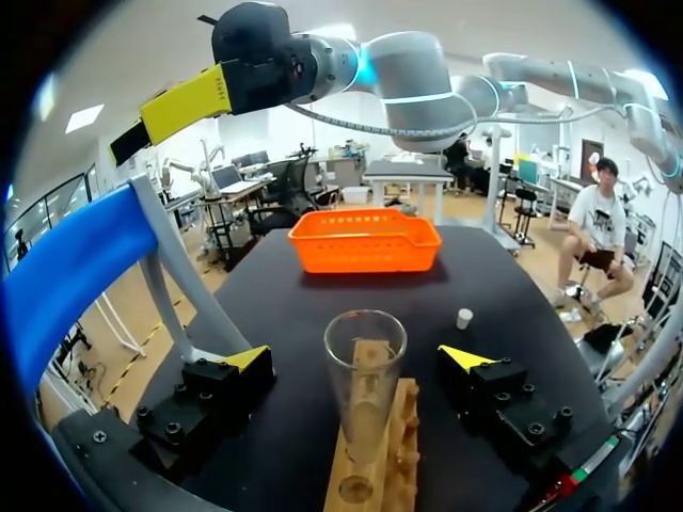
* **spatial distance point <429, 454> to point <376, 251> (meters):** 0.34
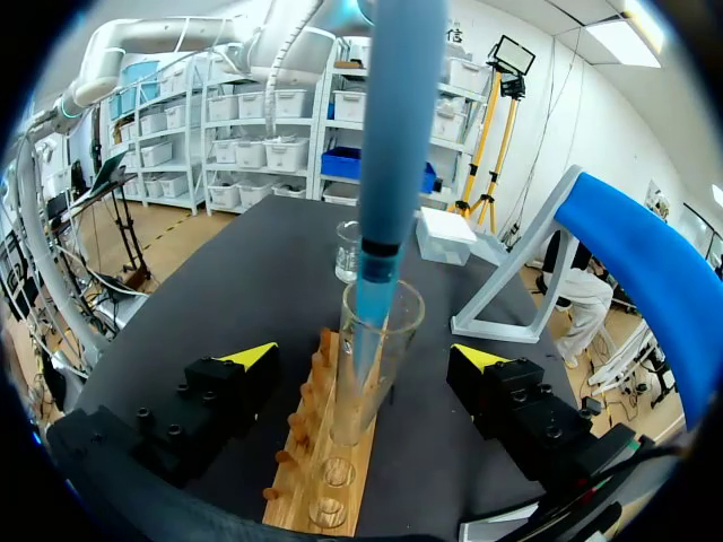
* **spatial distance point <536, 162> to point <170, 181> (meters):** 3.93
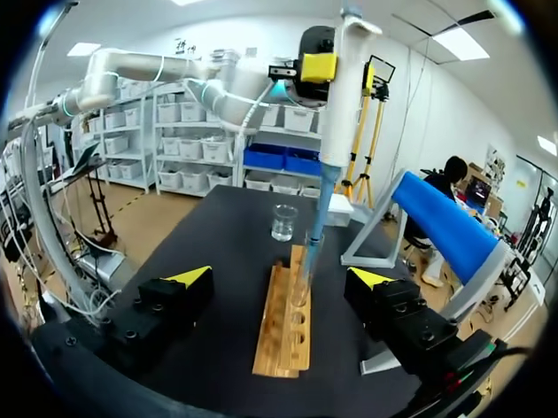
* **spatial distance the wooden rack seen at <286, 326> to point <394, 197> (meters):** 0.32
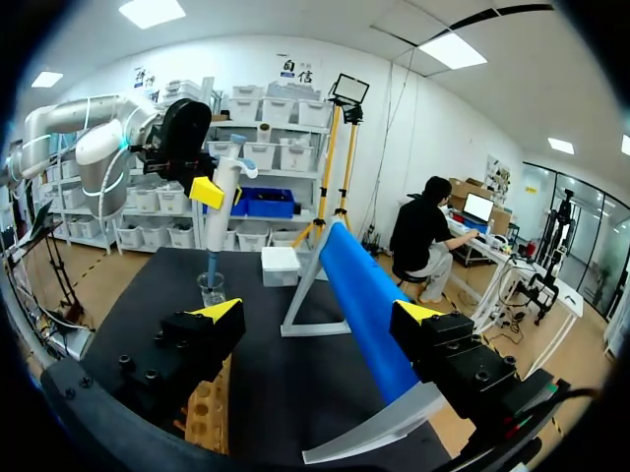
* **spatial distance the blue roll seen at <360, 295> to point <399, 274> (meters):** 1.49
